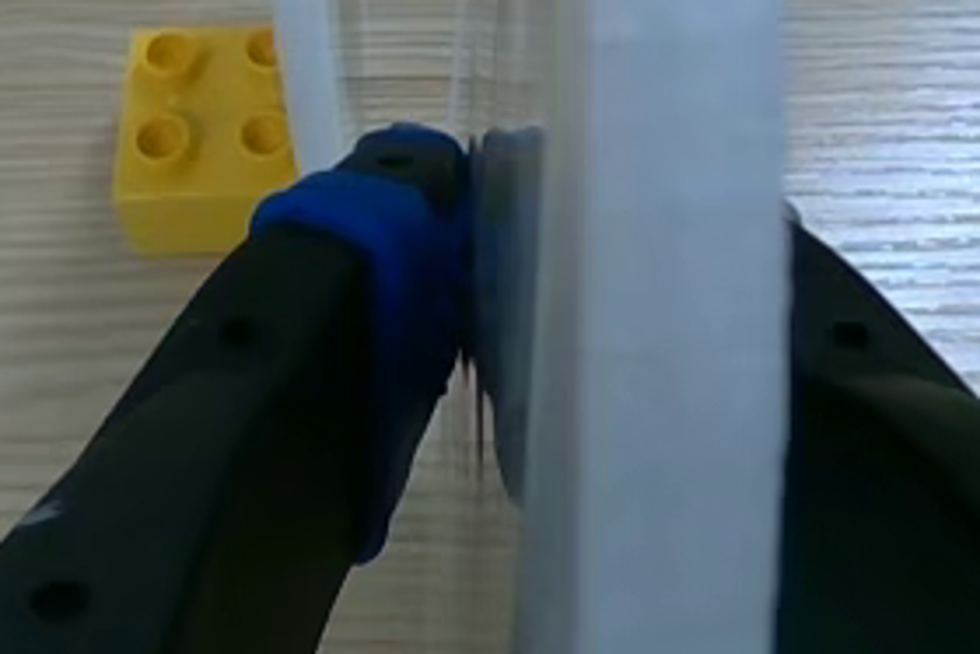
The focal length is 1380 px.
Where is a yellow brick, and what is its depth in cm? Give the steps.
Location: (194, 138)
Edge pixels: (199, 28), (207, 255)
Size in the image = sqrt((207 - 199)^2 + (255 - 28)^2) = 227 px
True size ≈ 3.7 cm
Depth = focal length * true size / size in the image = 1380 * 3.7 / 227 = 22.5 cm
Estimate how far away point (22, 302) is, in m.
0.222
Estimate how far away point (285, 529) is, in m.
0.111
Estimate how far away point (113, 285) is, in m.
0.224
